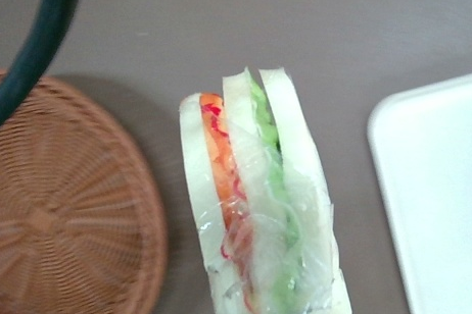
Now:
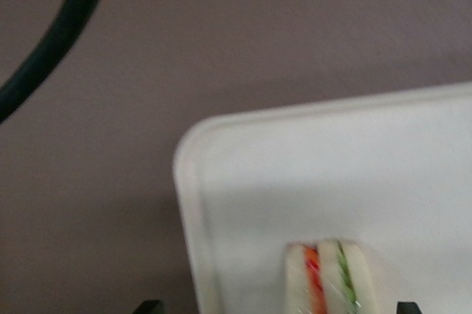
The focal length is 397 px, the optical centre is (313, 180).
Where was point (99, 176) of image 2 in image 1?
hidden
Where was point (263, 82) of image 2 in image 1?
[424, 64]
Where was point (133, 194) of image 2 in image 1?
[335, 154]
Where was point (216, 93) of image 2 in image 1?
[391, 75]
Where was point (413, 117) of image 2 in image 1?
out of view
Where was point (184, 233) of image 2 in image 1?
[374, 177]
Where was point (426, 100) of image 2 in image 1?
out of view
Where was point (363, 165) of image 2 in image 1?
out of view
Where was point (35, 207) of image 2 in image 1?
hidden
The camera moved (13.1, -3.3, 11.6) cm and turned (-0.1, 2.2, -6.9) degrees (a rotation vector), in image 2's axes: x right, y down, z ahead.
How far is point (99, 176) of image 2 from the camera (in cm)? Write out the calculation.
In image 1: hidden, so can't triangulate
Depth ≈ 26.5 cm
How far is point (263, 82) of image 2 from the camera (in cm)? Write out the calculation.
In image 1: (424, 64)
Lens distortion: small
Corrected for the turn = (424, 64) rotated by (0.1, -2.2, 6.9) degrees = (421, 78)
Shift in x = 421 − 263 = 158 px
Pixels from centre = 421 − 313 = 108 px
Depth = (focal length × move right − pixels from centre × move ahead) / shift = (397 × 13.1 − 108 × 11.6) / 158 = (5200.7 − 1252.8) / 158 = 3947.9 / 158 = 25.0 cm
